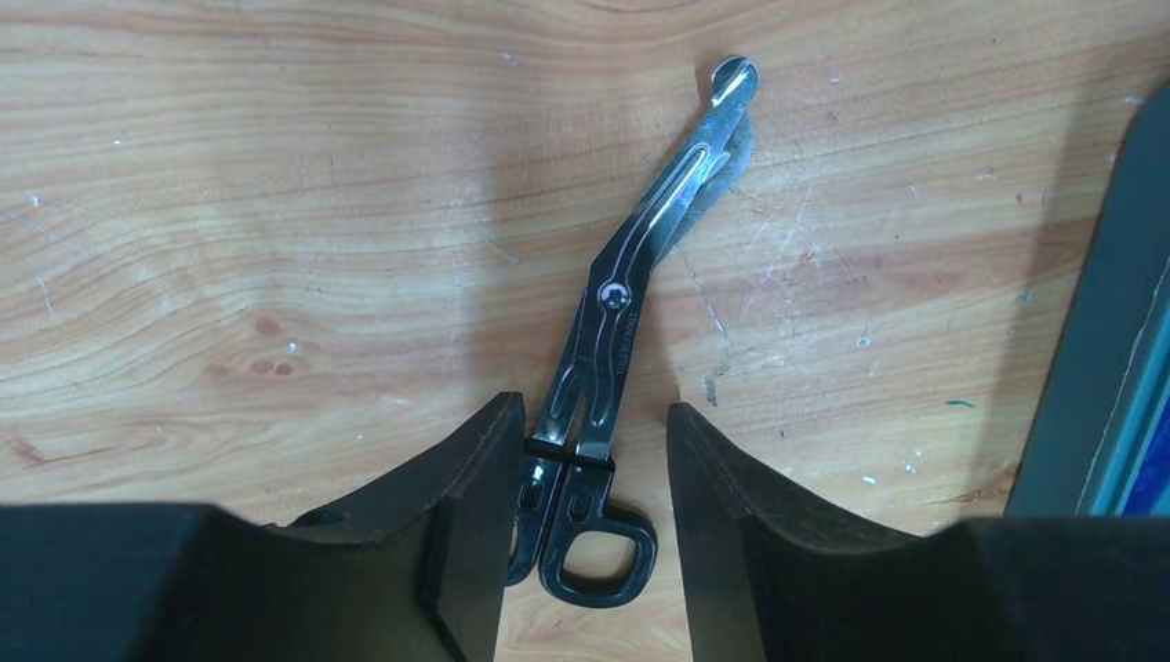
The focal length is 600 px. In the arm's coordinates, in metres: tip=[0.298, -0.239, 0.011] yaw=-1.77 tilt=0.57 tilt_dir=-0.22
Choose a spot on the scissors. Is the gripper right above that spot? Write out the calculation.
Scissors: pixel (566, 509)
Spot straight below the gripper: (592, 411)
Gap right in the image: about -0.007 m
Gap up in the image: about -0.028 m
Image right, in the arm's axes = (cos(yaw), sin(yaw)) = (cos(-1.77), sin(-1.77)) = (-0.198, -0.980)
Image up, in the arm's axes = (-sin(yaw), cos(yaw)) = (0.980, -0.198)
Move = gap right * image right + gap up * image up = -0.007 * (-0.198, -0.980) + (-0.028) * (0.980, -0.198) = (-0.026, 0.012) m
Target = tip + move = (0.298, -0.239) + (-0.026, 0.012) = (0.272, -0.227) m
Distance to move = sqrt((-0.026)^2 + 0.012^2) = 0.029 m
Lined up (within 0.02 m)? 0.029 >= 0.02, so no
